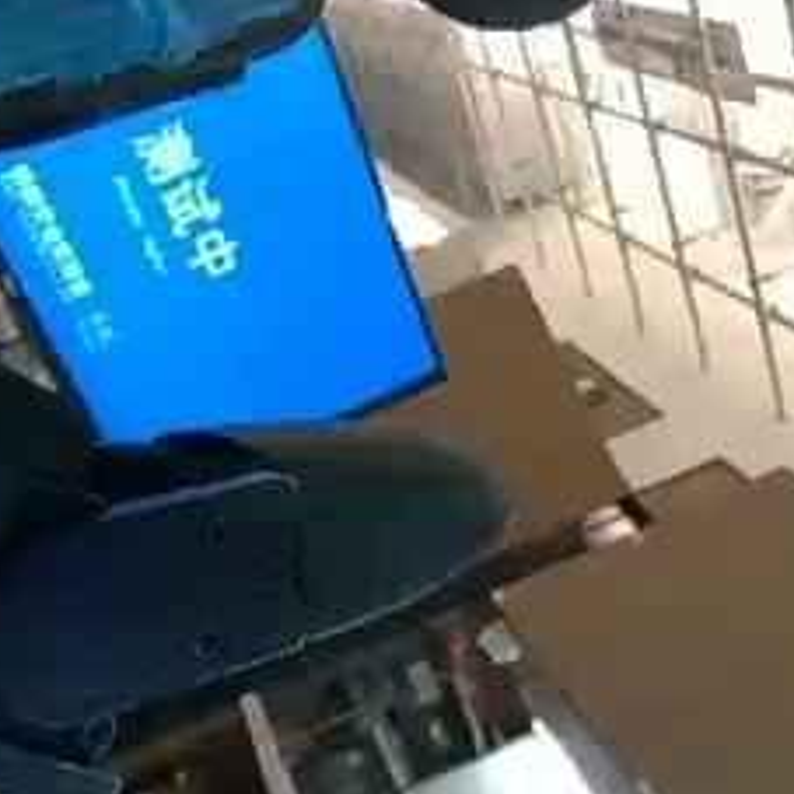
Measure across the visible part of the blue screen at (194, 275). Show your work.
True size: about 34.9 cm
Edge pixels: (44, 334), (384, 202)
Size in the image = sqrt((384 - 44)^2 + (334 - 202)^2) = 365 px
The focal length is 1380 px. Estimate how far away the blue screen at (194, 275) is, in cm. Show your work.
Depth = focal length * true size / size in the image = 1380 * 34.9 / 365 = 132.0 cm
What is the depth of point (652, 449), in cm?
476.6
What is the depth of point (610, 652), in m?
3.24
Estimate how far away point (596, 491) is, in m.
4.39
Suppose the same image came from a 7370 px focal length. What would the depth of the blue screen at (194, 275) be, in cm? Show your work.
Depth = focal length * true size / size in the image = 7370 * 34.9 / 365 = 704.7 cm
